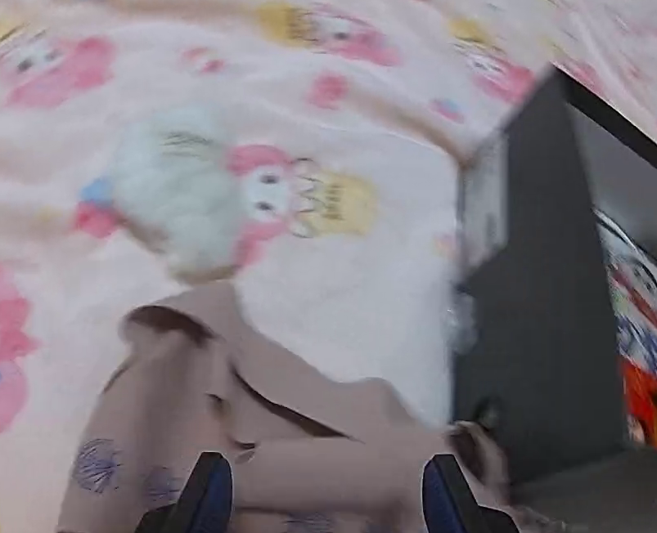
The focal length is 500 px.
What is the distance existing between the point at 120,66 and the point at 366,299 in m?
0.201

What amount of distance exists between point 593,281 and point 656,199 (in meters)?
0.208

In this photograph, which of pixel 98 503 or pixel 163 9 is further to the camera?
pixel 163 9

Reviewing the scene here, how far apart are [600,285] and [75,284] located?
20.8cm

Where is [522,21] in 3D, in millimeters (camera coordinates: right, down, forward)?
(221, -290, 504)

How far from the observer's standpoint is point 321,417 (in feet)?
0.551

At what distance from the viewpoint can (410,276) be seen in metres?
0.255

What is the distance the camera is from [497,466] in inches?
6.78

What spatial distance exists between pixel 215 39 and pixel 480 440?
0.938 ft

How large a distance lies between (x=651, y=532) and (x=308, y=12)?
404 millimetres

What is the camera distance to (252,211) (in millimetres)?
245

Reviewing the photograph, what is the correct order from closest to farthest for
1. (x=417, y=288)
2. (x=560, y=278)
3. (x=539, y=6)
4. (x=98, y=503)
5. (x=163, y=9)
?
(x=98, y=503)
(x=560, y=278)
(x=417, y=288)
(x=163, y=9)
(x=539, y=6)

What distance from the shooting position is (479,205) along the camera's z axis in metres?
0.288

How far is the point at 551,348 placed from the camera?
18.0cm

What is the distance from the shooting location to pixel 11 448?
14.5 cm

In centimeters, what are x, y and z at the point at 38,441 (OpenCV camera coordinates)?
(-10.4, 5.9, 15.0)

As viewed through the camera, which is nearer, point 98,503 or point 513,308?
point 98,503

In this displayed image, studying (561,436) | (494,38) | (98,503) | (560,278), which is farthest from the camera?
(494,38)

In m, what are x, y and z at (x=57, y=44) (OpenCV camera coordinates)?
(-0.164, -0.144, 0.258)

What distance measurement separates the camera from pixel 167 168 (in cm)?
20.7

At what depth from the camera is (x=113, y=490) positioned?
0.420ft

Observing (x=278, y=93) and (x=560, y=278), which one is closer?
(x=560, y=278)

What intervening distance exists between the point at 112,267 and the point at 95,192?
0.142 ft
